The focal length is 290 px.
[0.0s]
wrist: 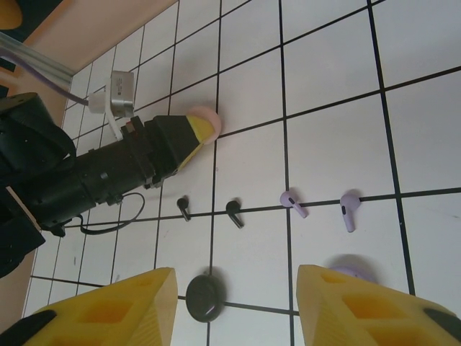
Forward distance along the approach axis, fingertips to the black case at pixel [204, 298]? Approx. 14.6 cm.
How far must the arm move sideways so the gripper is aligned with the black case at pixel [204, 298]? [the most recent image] Left: 3.1 cm.
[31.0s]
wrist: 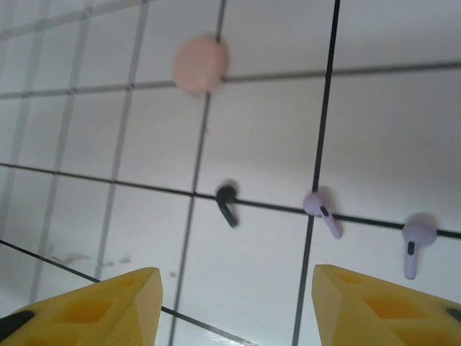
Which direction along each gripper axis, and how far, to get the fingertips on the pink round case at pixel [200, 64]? Left: 2.7 cm, up: 5.0 cm and forward: 18.3 cm.
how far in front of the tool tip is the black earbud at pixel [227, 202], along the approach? Approx. 12.1 cm.
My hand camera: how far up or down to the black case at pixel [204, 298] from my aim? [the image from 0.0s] Down: 18.1 cm.
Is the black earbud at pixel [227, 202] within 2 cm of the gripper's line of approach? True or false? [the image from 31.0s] False.
